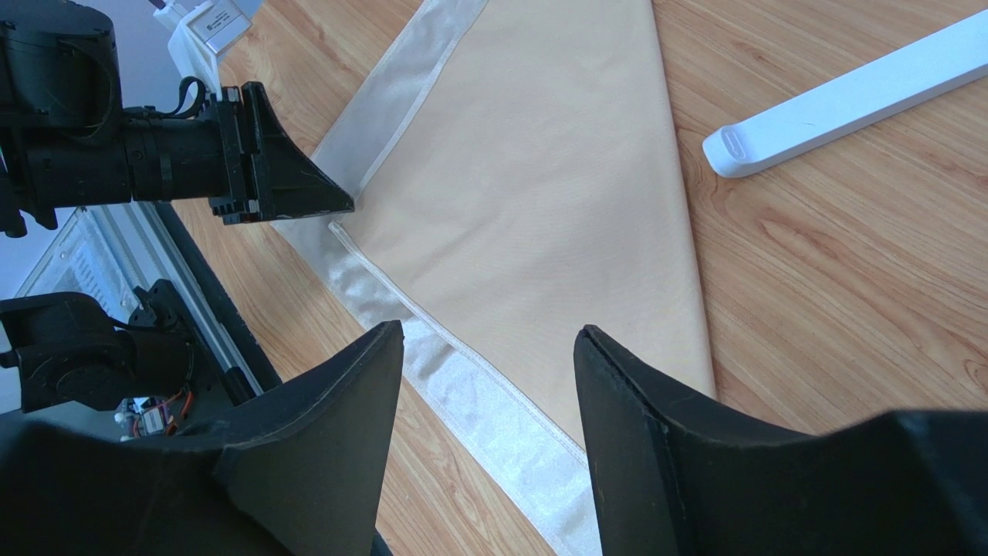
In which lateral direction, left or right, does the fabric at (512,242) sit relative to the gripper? I'm going with right.
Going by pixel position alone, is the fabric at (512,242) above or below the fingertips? The fabric at (512,242) appears above the fingertips in the photo.
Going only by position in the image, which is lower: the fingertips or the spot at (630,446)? In the image, the spot at (630,446) appears lower than the fingertips.
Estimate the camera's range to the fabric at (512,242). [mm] About 381 mm from the camera.
